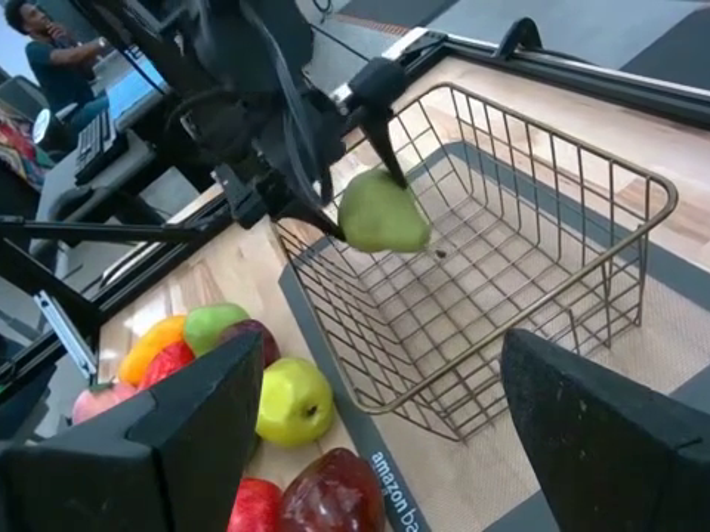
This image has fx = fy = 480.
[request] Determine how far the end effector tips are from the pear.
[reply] 0.326 metres
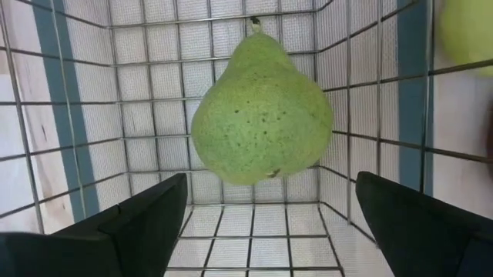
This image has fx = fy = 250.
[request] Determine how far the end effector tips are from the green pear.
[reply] 0.032 metres
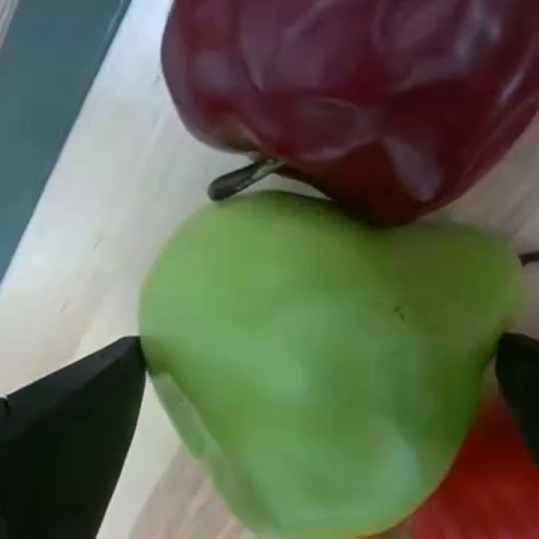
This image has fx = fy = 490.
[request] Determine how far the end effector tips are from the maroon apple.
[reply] 0.061 metres
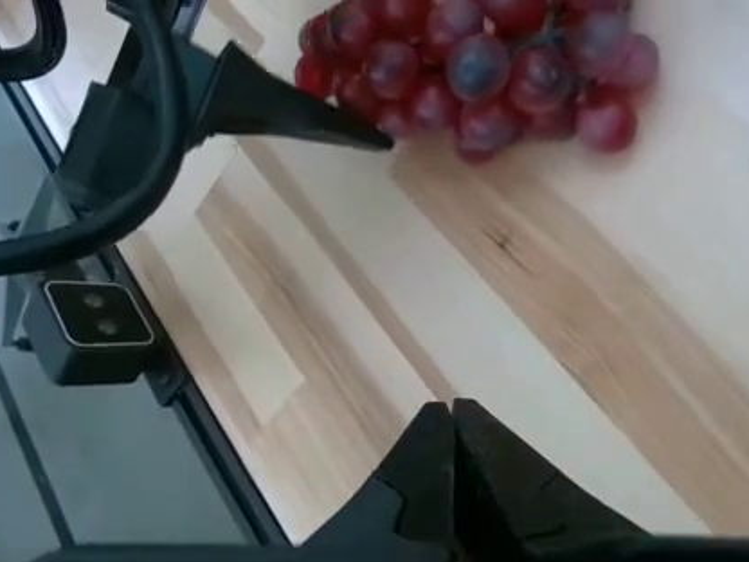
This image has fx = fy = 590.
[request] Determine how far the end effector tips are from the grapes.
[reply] 0.132 metres
